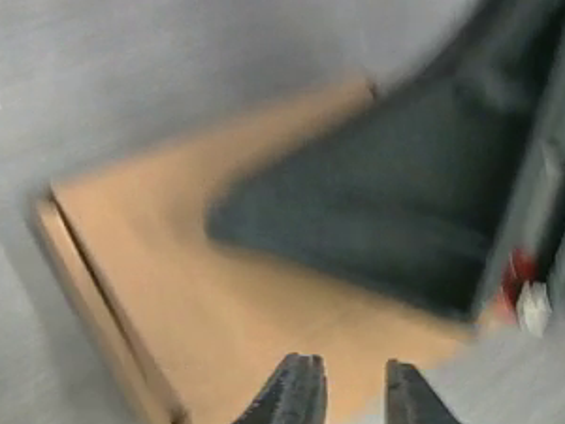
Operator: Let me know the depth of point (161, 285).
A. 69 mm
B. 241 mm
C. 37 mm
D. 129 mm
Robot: B.
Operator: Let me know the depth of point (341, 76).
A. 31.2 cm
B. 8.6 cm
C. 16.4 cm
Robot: A.
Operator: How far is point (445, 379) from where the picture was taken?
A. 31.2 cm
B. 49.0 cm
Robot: A.
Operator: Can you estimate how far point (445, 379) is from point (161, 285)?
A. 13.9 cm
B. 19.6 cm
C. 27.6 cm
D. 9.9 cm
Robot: A.
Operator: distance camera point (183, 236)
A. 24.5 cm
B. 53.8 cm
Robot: A.
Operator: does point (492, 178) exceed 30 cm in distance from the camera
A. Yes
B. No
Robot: B.
